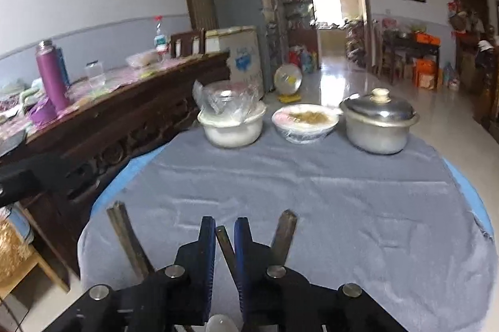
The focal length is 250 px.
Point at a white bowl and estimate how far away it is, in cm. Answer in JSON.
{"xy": [225, 132], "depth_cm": 61.9}
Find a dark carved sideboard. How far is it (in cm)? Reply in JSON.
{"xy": [133, 120], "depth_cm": 63.8}
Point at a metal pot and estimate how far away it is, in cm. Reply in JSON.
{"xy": [381, 120], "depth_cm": 47.2}
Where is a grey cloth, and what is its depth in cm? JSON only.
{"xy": [389, 224], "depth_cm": 34.0}
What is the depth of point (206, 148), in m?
0.672
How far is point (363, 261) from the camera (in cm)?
29.8
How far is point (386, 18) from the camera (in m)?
3.111
